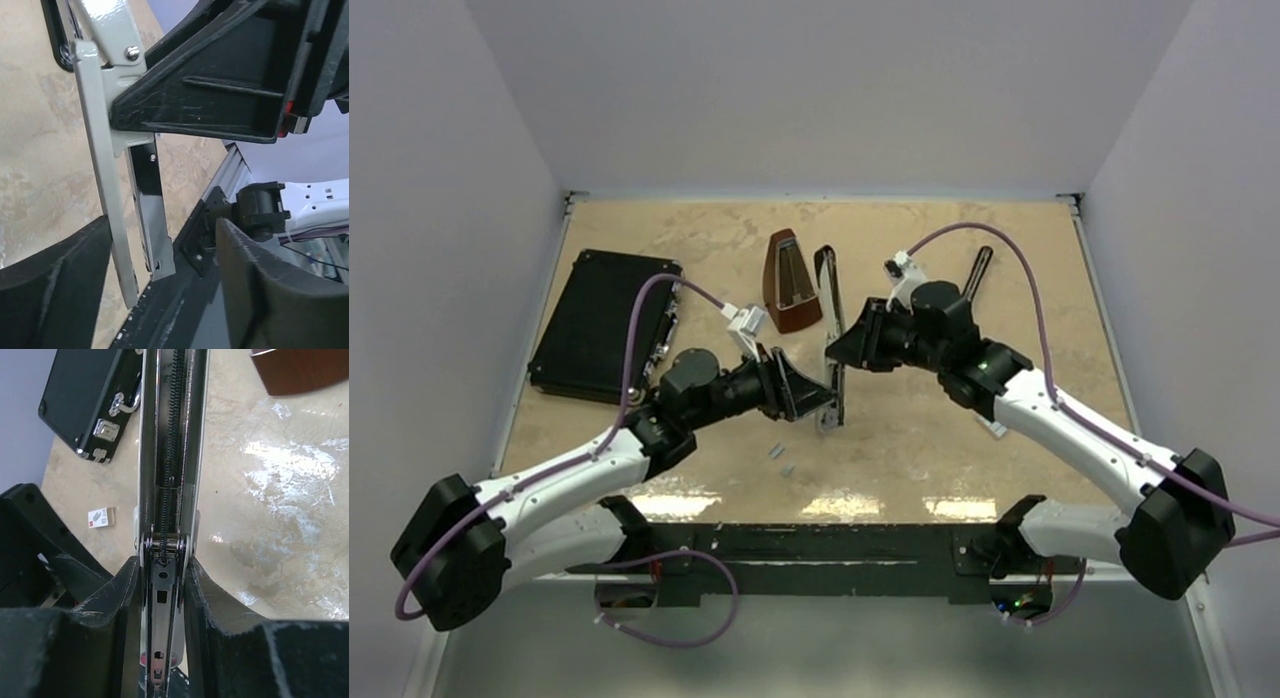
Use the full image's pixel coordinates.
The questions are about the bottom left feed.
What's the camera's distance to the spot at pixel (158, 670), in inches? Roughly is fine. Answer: Roughly 7 inches from the viewpoint.
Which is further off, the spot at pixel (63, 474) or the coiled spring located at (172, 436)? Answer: the spot at pixel (63, 474)
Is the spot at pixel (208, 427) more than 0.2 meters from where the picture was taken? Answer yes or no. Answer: yes
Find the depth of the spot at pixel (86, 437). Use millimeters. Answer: It's 444 millimeters away.
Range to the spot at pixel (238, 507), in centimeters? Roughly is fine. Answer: Somewhere near 34 centimeters.
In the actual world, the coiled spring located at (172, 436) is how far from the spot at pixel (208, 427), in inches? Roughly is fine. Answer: Somewhere around 11 inches.
